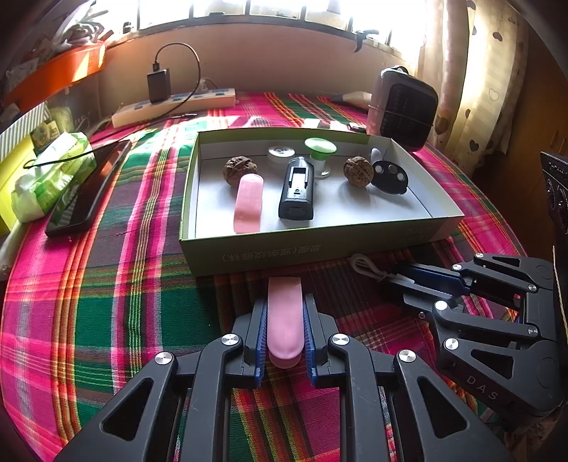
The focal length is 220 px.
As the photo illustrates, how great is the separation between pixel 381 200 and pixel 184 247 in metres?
0.186

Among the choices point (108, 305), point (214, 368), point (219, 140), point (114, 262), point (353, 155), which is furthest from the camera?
point (353, 155)

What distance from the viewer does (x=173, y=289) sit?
0.125 meters

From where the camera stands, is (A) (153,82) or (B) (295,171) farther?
(A) (153,82)

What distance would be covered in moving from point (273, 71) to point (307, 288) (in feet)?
1.807

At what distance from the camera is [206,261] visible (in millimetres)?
119

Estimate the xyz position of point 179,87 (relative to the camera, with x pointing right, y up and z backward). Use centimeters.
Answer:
(-25.9, 38.1, -39.8)

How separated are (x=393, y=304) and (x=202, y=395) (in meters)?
0.130

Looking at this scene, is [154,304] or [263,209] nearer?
[154,304]

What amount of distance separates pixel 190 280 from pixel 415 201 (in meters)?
0.239

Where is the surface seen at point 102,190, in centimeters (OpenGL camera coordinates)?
(-18.6, 5.3, -16.3)

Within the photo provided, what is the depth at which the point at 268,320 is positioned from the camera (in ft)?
0.325

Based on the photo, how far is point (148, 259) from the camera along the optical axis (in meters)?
0.134

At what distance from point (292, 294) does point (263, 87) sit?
1.812 feet

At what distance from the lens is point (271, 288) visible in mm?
111

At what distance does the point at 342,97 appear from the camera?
1.476 feet

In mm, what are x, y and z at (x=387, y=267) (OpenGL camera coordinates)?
(80, -20, -155)

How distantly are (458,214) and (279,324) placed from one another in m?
0.199

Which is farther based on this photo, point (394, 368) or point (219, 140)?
point (219, 140)

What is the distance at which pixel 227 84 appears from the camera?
17.00 inches

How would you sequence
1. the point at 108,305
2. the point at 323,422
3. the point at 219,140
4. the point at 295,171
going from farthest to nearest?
the point at 219,140
the point at 295,171
the point at 108,305
the point at 323,422

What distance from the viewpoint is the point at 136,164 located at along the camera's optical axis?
8.05 inches

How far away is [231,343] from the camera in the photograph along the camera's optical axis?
0.076 m
